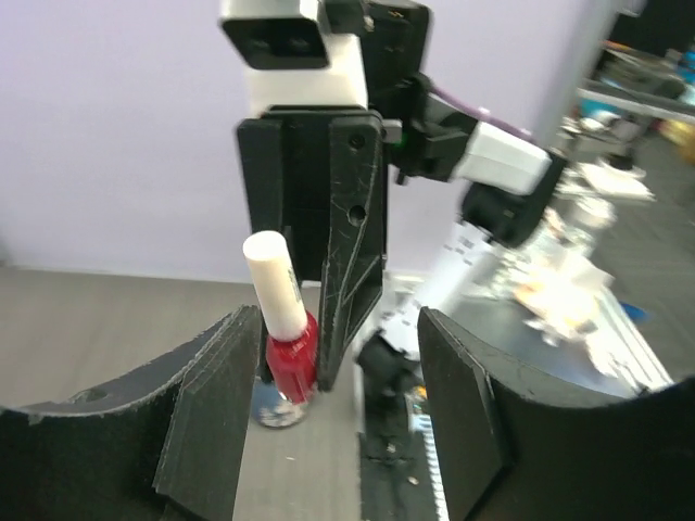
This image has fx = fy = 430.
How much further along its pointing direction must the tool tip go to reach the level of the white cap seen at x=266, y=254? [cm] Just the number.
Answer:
1.5
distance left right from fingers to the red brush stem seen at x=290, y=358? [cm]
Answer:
2.1 left
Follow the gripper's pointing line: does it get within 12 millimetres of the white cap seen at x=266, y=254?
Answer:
no
